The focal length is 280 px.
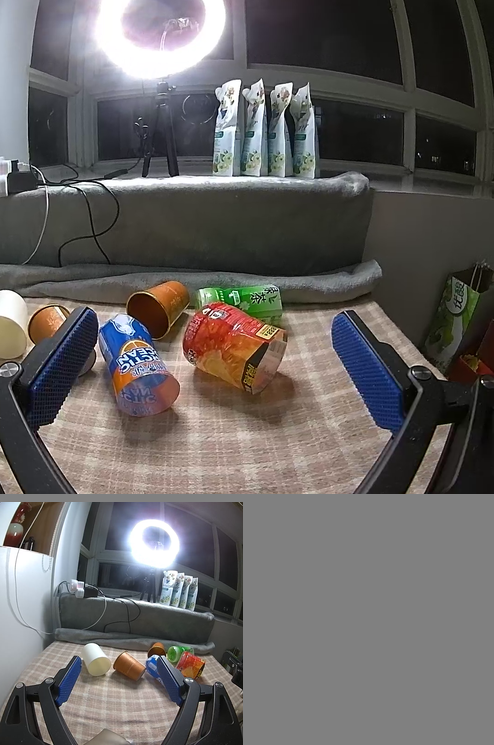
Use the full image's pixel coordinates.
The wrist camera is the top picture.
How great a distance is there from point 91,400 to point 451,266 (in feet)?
2.535

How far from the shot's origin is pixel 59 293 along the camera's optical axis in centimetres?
43.0

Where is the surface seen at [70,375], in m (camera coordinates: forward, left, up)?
(0.077, 0.060, -0.046)

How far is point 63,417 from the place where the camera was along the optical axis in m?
0.214

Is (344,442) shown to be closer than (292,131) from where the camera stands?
Yes

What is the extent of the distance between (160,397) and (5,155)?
758mm

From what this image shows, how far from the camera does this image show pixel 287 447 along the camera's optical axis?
219 mm

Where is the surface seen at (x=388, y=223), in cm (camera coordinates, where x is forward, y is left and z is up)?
(51.5, -28.2, 4.2)

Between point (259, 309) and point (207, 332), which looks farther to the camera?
point (259, 309)

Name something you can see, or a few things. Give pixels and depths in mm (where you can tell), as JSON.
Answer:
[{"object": "blue cup", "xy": [138, 371], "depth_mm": 233}, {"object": "ring light", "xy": [160, 22]}]

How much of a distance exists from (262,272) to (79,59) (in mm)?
1206

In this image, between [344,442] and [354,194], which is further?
[354,194]

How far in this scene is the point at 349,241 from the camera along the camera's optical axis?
51.7 cm

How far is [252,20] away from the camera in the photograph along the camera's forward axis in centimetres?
98.8

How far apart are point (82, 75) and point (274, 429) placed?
138.1cm

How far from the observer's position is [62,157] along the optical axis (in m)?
0.990

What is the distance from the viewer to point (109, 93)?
3.320 feet

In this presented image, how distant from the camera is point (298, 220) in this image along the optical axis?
490 mm
